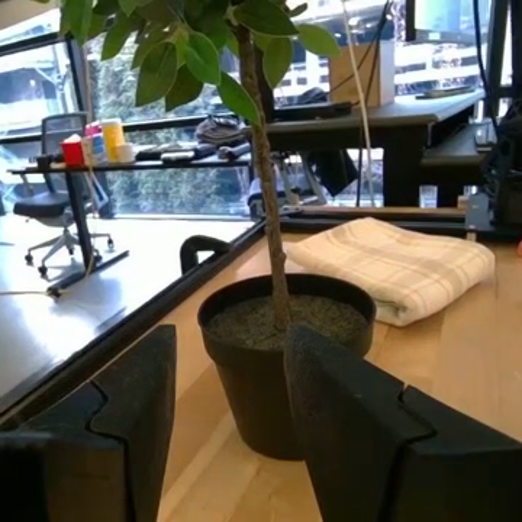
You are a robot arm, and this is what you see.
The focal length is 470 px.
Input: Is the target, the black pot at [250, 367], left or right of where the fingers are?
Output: Right.
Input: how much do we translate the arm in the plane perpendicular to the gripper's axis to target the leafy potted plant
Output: Left 1.4 centimeters, then up 8.3 centimeters.
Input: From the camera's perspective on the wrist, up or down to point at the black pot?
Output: Down.
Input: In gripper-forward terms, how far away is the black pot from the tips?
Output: 15.2 centimeters.
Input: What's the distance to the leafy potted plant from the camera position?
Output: 20.7 centimeters.
